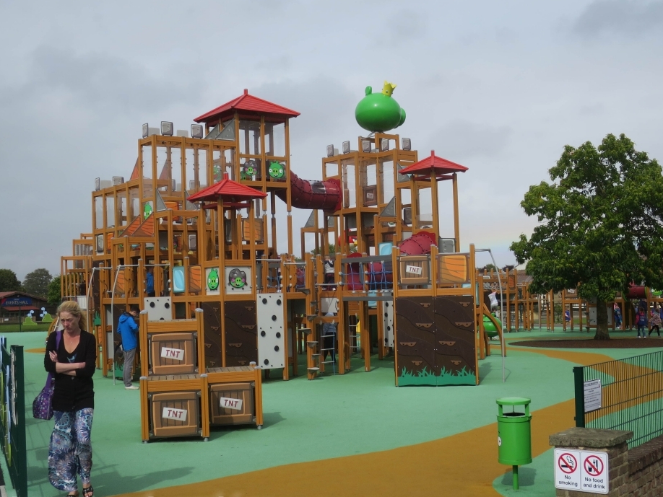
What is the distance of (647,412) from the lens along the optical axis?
8.03 metres

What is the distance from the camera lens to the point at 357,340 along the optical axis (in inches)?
1290

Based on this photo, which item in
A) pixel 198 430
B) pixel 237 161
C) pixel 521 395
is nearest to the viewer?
pixel 198 430

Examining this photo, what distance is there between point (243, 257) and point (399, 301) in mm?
6288

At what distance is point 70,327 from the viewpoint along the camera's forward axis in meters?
7.21

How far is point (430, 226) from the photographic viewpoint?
24.9m

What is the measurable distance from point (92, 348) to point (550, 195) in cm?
2489

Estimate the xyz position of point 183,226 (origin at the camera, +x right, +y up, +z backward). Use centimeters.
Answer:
(-427, 64, -2217)

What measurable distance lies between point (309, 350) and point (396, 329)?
265 centimetres

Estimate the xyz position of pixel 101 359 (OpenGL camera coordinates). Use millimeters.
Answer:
(-6929, -3351, -23202)

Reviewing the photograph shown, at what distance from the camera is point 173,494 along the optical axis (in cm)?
761

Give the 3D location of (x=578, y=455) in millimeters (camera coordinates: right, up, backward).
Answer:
(2173, -1821, -6725)

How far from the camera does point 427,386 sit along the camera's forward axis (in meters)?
16.6

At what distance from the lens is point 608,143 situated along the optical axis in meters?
29.4

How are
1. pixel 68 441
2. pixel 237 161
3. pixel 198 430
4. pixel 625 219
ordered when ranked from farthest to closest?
1. pixel 625 219
2. pixel 237 161
3. pixel 198 430
4. pixel 68 441

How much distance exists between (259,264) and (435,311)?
526cm

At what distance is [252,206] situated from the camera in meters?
19.6

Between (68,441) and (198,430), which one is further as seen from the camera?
(198,430)

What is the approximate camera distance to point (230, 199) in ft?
63.9

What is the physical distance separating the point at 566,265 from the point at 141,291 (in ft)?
52.0

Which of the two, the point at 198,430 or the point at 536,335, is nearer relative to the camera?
the point at 198,430

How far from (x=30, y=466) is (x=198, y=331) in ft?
9.67

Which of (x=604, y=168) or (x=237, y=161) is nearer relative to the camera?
(x=237, y=161)
